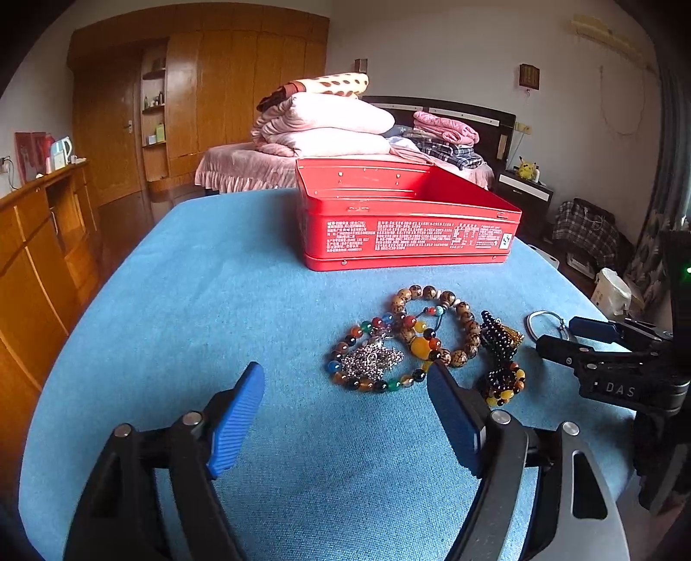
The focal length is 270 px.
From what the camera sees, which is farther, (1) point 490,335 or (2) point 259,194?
(2) point 259,194

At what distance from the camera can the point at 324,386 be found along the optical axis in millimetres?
145

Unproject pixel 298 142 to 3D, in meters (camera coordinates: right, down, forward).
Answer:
(-0.210, -0.677, 1.033)

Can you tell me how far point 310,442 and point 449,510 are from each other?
7.8cm

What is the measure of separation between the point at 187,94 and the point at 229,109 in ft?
2.028

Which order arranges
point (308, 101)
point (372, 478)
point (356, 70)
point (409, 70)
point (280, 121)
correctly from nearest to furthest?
point (372, 478)
point (308, 101)
point (280, 121)
point (409, 70)
point (356, 70)

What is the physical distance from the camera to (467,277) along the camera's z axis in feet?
0.814

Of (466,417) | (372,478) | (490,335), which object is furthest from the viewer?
(490,335)

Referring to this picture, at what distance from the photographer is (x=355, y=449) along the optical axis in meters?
0.114

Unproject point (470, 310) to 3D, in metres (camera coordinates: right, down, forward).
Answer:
(0.105, 0.014, 0.205)

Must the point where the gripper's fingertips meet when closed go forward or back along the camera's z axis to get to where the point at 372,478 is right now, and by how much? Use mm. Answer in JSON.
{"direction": "back", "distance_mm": 28}

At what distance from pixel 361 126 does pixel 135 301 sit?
1337mm

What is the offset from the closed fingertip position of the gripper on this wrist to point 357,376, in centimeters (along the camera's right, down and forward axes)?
(0.7, 1.3, 1.6)

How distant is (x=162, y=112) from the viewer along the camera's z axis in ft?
6.702

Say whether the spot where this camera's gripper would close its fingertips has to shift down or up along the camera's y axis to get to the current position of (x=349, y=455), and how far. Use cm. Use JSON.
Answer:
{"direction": "down", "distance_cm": 4.4}

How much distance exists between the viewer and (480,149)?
201.7 centimetres

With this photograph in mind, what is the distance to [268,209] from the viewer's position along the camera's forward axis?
14.37 inches

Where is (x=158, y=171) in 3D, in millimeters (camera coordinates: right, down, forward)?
(-2359, -1551, 2464)

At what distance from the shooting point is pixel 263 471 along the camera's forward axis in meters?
0.100

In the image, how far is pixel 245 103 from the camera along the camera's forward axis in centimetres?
256.7

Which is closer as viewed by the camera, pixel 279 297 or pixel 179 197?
pixel 279 297

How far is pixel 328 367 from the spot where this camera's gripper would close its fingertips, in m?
0.026

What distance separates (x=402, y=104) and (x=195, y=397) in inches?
128.07

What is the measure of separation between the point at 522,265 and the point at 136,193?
392.4cm

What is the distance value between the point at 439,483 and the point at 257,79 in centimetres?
389.2

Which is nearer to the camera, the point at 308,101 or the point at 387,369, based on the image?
the point at 387,369

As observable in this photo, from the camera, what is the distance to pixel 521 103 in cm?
153.2
